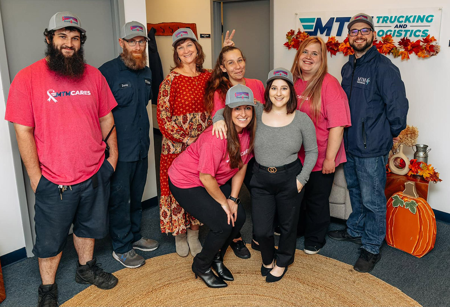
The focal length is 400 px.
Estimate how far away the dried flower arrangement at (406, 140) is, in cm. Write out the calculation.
Opposite edges: (411, 125), (394, 153)
Actual size: about 29.0 cm
Apparent size = sqrt((411 - 394)^2 + (153 - 125)^2) = 33 px
Distance = focal length * actual size / apparent size = 400 * 29.0 / 33 = 351.5 cm
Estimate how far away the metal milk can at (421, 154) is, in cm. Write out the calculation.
Opposite edges: (423, 144), (419, 161)
Actual size: about 15.8 cm
Apparent size = sqrt((423 - 419)^2 + (161 - 144)^2) = 17 px
Distance = focal length * actual size / apparent size = 400 * 15.8 / 17 = 371.8 cm
